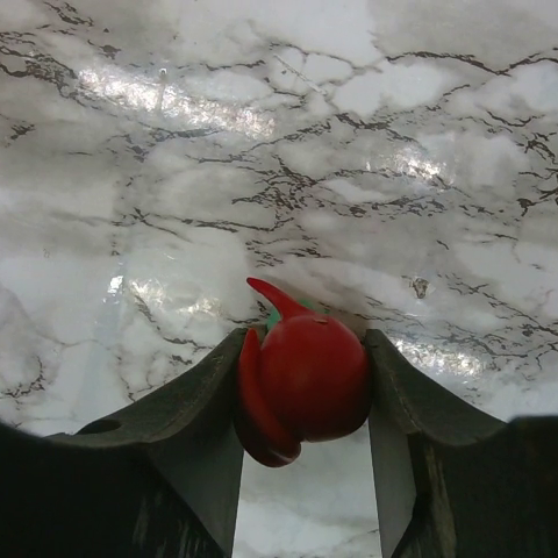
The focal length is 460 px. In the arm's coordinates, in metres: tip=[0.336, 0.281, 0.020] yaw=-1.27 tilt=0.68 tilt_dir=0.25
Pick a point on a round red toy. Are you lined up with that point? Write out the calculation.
Round red toy: pixel (305, 383)
Spot straight below the gripper: (308, 341)
Offset right in the picture ≈ 0.000 m
Offset up in the picture ≈ 0.003 m
Picture right, in the arm's axes = (cos(yaw), sin(yaw)) = (cos(-1.27), sin(-1.27)) = (0.296, -0.955)
Picture up, in the arm's axes = (-sin(yaw), cos(yaw)) = (0.955, 0.296)
Move = offset right · picture right + offset up · picture up = 0.000 · (0.296, -0.955) + 0.003 · (0.955, 0.296) = (0.003, 0.001) m
Goal = tip + move = (0.336, 0.281) + (0.003, 0.001) = (0.339, 0.282) m
Distance to move = √(0.003² + 0.001²) = 0.003 m
Lined up (within 0.02 m)? 0.003 < 0.02, so yes
